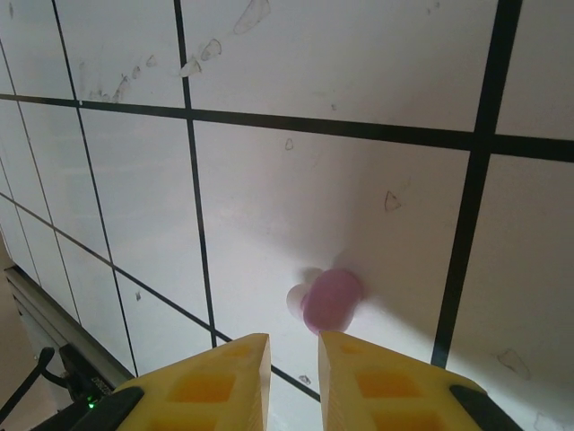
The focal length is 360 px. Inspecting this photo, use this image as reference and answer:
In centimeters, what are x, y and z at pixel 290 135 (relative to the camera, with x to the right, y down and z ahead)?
(0.1, -2.5, 10.4)

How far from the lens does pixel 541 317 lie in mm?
76

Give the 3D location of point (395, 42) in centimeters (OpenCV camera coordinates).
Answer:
(2.4, -3.9, 7.8)

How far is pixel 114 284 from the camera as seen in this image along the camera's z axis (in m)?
0.236

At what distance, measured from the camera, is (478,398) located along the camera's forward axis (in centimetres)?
5.8

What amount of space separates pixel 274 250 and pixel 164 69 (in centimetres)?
8.0

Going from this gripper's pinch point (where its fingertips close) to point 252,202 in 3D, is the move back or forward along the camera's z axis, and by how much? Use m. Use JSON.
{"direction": "forward", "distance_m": 0.031}

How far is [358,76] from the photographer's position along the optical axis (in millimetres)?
86

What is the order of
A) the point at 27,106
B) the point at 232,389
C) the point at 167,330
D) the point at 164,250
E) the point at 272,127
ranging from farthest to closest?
the point at 27,106 > the point at 167,330 > the point at 164,250 > the point at 272,127 > the point at 232,389

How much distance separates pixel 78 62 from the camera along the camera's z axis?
17.5cm

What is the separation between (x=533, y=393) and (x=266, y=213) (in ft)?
0.284

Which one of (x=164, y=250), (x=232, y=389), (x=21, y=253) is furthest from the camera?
(x=21, y=253)

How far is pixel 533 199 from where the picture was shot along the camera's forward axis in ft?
0.231

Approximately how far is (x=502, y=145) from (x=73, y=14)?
188 millimetres

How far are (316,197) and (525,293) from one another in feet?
0.186

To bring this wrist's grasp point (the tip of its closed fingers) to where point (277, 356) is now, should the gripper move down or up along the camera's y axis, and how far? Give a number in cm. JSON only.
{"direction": "down", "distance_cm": 2.0}

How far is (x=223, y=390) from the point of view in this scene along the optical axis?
7.0cm

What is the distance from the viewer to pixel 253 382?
6.5 centimetres

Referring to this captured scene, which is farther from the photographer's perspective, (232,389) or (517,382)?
(517,382)

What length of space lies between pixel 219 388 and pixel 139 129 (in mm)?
125

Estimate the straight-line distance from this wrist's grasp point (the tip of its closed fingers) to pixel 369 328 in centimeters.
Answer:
2.7

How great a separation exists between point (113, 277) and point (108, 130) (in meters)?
0.103

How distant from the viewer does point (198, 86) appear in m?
0.124

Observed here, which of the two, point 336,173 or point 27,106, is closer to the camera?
point 336,173

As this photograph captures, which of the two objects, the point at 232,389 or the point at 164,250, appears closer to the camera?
the point at 232,389

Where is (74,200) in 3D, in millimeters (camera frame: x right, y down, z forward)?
(-143, -13, 237)

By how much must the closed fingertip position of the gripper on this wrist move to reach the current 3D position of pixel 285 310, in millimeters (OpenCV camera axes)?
(-2, -1, 37)
